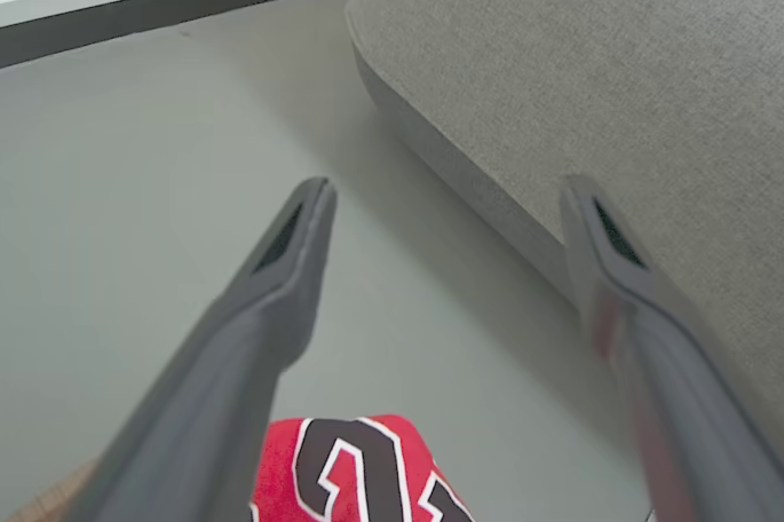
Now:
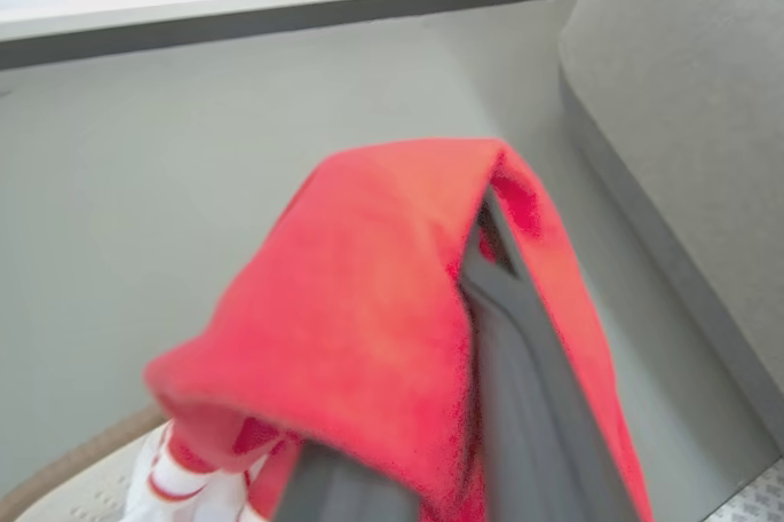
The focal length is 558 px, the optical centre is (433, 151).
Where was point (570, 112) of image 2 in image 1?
[379, 102]
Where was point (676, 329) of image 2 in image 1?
[553, 317]
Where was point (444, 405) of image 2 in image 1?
out of view
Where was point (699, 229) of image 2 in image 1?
[552, 197]
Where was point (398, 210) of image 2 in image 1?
out of view
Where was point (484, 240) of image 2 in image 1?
on the gripper
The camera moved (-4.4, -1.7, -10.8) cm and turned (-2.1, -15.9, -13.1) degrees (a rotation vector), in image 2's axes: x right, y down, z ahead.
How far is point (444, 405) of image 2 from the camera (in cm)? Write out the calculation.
Same point in image 1: out of view, so can't triangulate
Depth ≈ 6.8 cm
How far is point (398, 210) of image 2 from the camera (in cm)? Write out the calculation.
Same point in image 1: out of view, so can't triangulate
Depth ≈ 8.6 cm
